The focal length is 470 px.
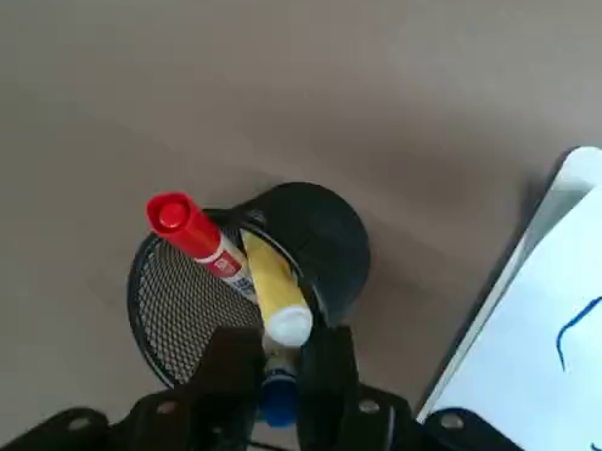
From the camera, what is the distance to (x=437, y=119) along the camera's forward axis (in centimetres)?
23.5

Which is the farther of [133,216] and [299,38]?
[133,216]

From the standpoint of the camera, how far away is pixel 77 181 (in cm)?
32.4

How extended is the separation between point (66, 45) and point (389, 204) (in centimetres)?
23.2

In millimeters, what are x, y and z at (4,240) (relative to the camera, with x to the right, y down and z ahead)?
(-225, 11, 361)

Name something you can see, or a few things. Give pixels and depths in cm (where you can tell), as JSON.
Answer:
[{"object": "black mesh pen cup", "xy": [183, 303]}, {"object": "red pen", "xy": [195, 235], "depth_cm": 15.7}, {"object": "yellow pen", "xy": [273, 291]}, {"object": "blue pen", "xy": [275, 404], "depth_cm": 12.9}]

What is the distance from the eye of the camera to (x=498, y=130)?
22.6 cm

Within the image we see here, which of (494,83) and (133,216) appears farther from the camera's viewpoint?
(133,216)

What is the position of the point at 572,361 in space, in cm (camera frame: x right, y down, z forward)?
(13.8, 6.9, 23.7)

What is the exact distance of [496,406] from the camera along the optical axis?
25.7cm

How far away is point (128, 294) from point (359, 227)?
0.399 ft

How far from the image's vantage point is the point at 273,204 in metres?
0.224

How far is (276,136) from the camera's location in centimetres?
26.7

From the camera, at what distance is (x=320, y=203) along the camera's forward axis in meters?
0.245

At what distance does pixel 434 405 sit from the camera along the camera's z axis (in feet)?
0.885

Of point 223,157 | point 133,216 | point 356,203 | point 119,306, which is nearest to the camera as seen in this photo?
point 356,203

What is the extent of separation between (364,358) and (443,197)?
10.6 centimetres

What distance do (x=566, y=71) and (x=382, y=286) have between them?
0.466 ft
